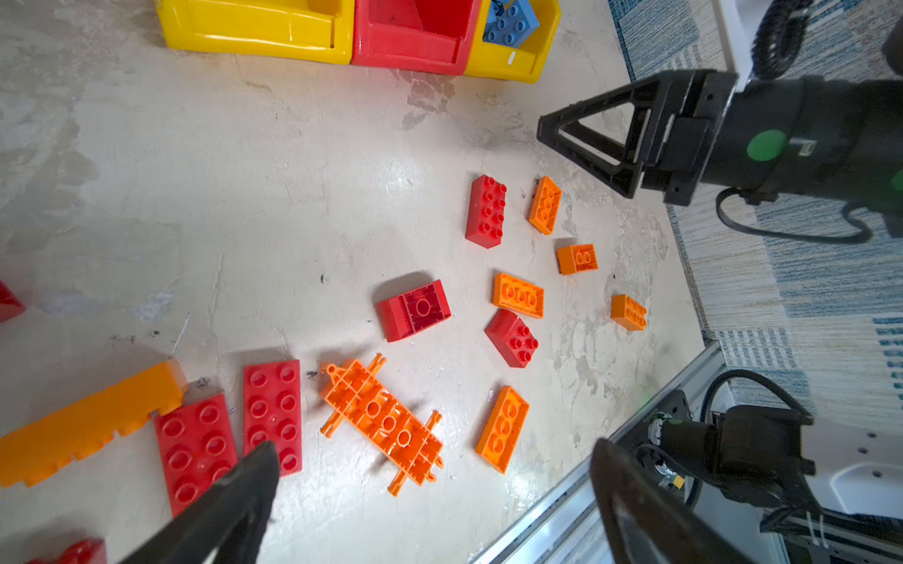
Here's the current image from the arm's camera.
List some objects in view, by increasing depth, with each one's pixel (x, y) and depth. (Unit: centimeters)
red toy brick: [196, 443]; 17.2 cm
red toy brick: [272, 391]; 19.4 cm
orange toy brick: [353, 390]; 21.6 cm
yellow plastic bin: [319, 30]; 22.5 cm
red toy brick: [407, 314]; 24.9 cm
red plastic bin: [434, 36]; 27.5 cm
orange toy brick: [499, 439]; 28.8 cm
red toy brick: [509, 333]; 30.4 cm
red toy brick: [486, 219]; 31.5 cm
orange toy brick: [511, 293]; 32.6 cm
blue toy brick: [512, 26]; 34.8 cm
yellow plastic bin: [526, 64]; 35.0 cm
orange toy brick: [572, 259]; 37.2 cm
orange toy brick: [546, 203]; 38.0 cm
orange toy brick: [626, 311]; 41.6 cm

